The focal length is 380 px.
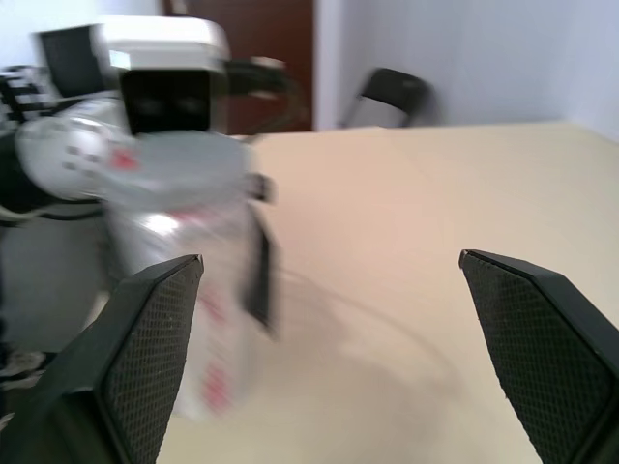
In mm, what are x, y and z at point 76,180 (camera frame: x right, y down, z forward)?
(-152, -33, 253)

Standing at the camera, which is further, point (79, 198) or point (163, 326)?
point (79, 198)

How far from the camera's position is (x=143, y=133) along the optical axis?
17.4 cm

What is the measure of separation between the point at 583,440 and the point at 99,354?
7.8 cm

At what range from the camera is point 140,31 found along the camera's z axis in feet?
0.486

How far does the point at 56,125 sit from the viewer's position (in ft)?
0.794

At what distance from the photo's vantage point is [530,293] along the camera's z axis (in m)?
0.073

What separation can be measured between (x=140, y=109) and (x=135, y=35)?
2.9cm

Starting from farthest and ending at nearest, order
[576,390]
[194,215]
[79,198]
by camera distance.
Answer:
[79,198] > [194,215] > [576,390]

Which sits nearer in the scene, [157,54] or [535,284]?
[535,284]

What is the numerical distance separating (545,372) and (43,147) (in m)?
0.287

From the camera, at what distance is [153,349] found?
0.232 ft

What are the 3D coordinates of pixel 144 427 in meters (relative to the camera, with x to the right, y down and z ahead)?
(-0.028, 0.035, 0.066)

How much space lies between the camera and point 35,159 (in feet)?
0.816

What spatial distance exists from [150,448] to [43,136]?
0.246 m

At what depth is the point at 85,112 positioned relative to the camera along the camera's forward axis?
241 mm

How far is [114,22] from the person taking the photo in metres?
0.152

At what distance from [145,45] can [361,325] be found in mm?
244

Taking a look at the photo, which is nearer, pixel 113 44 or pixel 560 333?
pixel 560 333

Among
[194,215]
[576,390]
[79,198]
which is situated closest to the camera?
[576,390]

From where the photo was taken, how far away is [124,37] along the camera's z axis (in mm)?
146

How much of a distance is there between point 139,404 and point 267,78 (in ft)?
0.539

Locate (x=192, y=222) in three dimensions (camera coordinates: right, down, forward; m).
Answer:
(-0.039, -0.003, 0.133)
